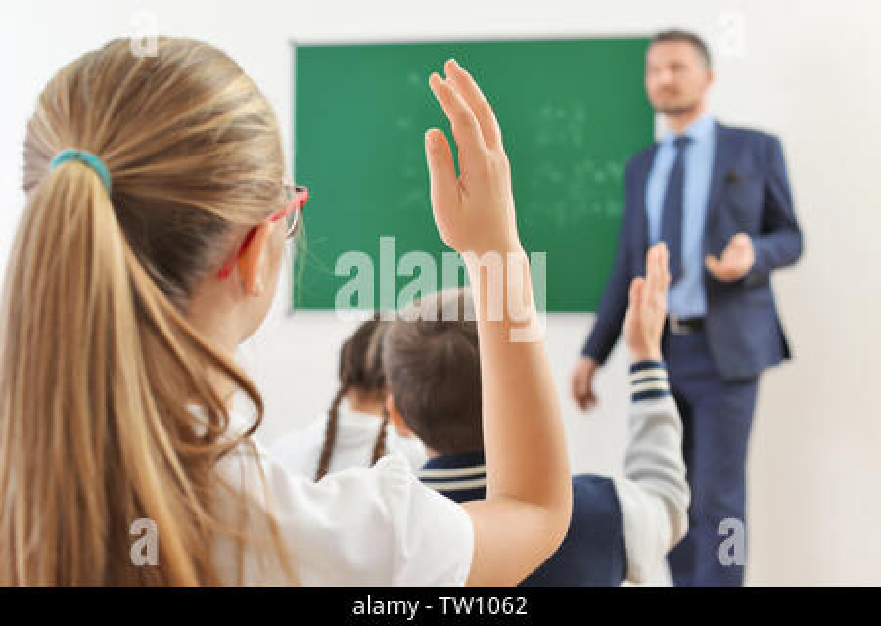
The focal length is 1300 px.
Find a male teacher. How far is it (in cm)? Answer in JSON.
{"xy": [705, 290], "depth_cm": 324.9}
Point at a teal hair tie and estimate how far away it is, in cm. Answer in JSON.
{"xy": [83, 159], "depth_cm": 112.8}
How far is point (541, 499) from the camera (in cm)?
124.1
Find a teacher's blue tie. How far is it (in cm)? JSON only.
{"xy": [674, 208], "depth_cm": 334.1}
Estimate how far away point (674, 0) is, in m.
3.73
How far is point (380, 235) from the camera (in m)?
3.96
